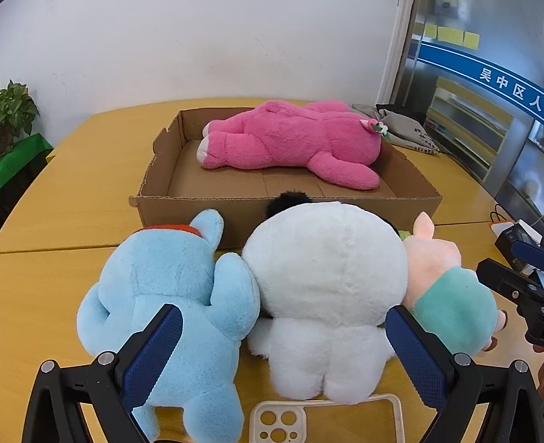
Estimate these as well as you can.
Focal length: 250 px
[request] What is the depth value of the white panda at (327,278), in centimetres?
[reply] Approximately 17.6 cm
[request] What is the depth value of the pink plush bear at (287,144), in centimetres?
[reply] Approximately 42.3 cm
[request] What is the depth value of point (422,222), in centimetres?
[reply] Approximately 27.6 cm
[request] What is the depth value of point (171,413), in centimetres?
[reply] Approximately 16.3 cm
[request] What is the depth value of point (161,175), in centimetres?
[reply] Approximately 35.9 cm
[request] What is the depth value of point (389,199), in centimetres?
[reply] Approximately 29.9 cm
